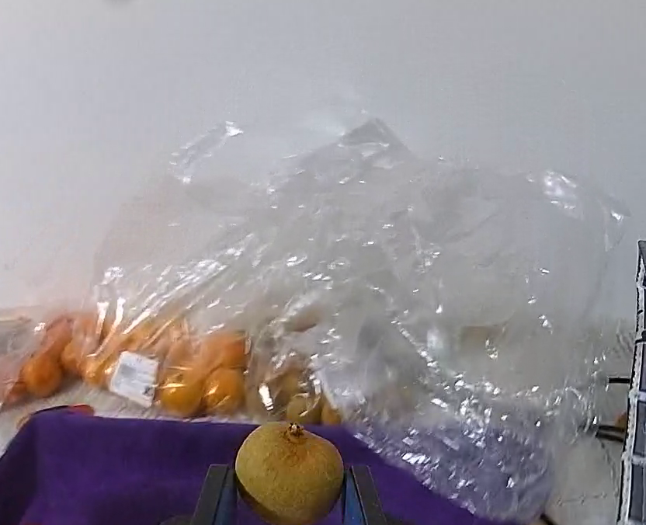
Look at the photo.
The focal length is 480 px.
Q1. depth of the point at (x=442, y=33)
I need it in cm. Return JSON.
A1. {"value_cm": 34.0}

Q2. Which is closest to the camera between the point at (x=64, y=182) and the point at (x=501, y=201)? Return JSON.
A2. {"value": "point at (x=501, y=201)"}

Q3. Can you tell how far the point at (x=1, y=346) is from the camera? I need it in cm. Return JSON.
A3. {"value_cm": 37.5}

